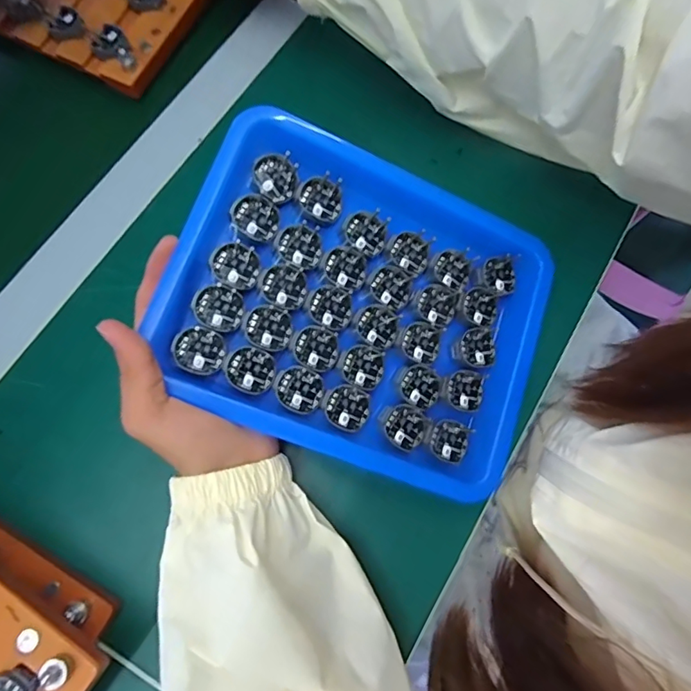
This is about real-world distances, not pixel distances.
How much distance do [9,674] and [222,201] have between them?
0.252m

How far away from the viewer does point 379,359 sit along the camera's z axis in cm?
31.0

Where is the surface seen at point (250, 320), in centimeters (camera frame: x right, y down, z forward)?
(-5.4, -1.4, 29.4)

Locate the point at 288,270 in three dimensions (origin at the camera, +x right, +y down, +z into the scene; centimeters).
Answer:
(-3.4, -4.5, 30.2)

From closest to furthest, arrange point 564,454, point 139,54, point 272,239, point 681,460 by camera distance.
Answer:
point 681,460
point 564,454
point 272,239
point 139,54

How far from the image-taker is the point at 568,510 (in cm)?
23.0

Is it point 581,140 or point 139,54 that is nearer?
point 581,140

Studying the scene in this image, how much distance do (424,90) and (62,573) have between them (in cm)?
37.2

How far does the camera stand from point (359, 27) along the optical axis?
1.136ft

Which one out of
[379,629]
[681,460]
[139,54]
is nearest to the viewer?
[681,460]

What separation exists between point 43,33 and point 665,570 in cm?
52.2

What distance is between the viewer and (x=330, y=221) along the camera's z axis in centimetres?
31.2

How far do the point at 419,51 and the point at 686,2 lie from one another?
0.490ft

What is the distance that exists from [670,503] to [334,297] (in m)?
0.194

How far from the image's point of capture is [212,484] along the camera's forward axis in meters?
0.260

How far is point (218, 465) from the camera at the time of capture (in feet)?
0.863

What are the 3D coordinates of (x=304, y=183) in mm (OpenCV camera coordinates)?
(-25, -98, 310)

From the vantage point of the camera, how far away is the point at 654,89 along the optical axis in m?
0.238

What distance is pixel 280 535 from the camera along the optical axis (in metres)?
0.268

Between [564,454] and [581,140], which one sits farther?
[581,140]

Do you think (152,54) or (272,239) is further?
(152,54)

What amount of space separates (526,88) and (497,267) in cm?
10.7

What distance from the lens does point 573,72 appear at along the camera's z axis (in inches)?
10.65
